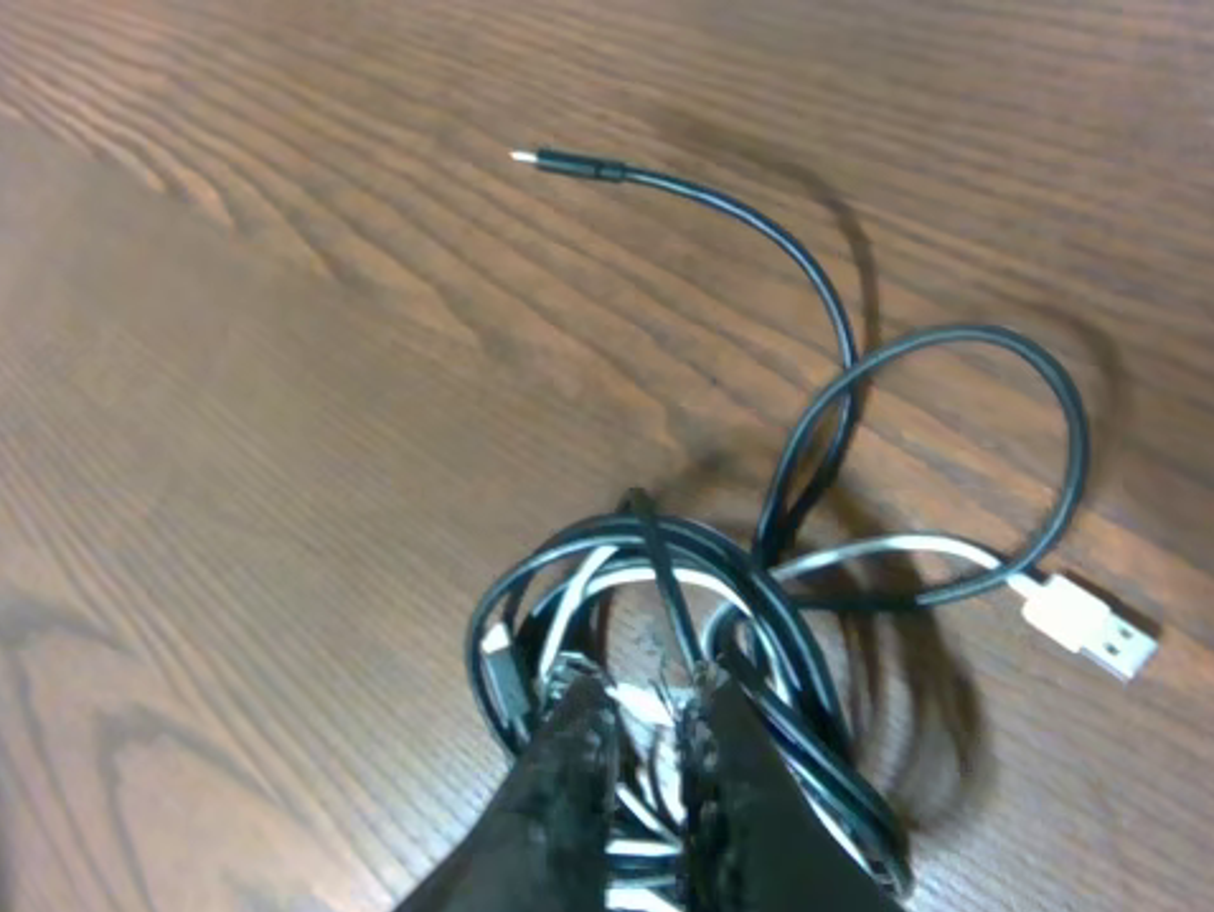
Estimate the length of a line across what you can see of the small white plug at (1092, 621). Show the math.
Real span ~ 1.5 cm
Edge pixels: (1071, 652), (1106, 602)
Span in the image = sqrt((1106 - 1071)**2 + (652 - 602)**2) = 61 px
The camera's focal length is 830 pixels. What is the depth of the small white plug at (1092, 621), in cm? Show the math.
Distance from the camera = focal length * real span / span in the image = 830 * 1.5 / 61 = 20.4 cm
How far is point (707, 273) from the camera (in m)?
0.267
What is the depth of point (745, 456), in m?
0.250
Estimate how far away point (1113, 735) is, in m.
0.196
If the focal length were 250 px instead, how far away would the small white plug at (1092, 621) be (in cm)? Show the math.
Distance from the camera = focal length * real span / span in the image = 250 * 1.5 / 61 = 6.1 cm
